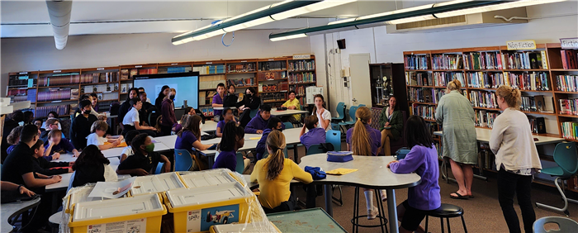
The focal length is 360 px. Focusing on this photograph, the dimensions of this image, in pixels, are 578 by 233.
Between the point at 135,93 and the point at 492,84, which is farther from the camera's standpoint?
the point at 135,93

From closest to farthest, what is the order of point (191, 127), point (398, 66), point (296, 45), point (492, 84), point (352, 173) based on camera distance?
1. point (352, 173)
2. point (191, 127)
3. point (492, 84)
4. point (398, 66)
5. point (296, 45)

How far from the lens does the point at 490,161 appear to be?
5.76 m

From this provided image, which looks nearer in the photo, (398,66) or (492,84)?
(492,84)

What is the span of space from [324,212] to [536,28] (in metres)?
4.92

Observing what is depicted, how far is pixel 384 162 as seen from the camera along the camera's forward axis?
3645mm

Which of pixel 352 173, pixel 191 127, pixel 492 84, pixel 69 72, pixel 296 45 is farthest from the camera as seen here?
pixel 296 45

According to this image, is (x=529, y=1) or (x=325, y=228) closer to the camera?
(x=325, y=228)

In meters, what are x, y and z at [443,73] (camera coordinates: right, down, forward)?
(2.95, -0.81, 6.81)

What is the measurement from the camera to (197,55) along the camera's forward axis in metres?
11.6

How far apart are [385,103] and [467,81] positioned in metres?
2.32

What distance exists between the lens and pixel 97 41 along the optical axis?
10.7 metres

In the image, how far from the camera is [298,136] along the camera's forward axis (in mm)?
5746

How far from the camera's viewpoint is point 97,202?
1504 millimetres

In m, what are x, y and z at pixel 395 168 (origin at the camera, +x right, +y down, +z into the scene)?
(0.95, 0.47, 3.21)

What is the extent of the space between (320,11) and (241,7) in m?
1.74

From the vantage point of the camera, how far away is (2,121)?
2127mm

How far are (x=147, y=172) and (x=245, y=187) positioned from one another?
9.26 feet

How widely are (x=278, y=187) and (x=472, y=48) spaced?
4.80 m

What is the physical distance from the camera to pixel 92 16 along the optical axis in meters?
7.60

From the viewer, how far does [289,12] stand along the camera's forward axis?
3.94 meters

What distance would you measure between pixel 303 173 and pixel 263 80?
355 inches

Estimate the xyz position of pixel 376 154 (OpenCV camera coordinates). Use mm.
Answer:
(1097, 483, 4496)
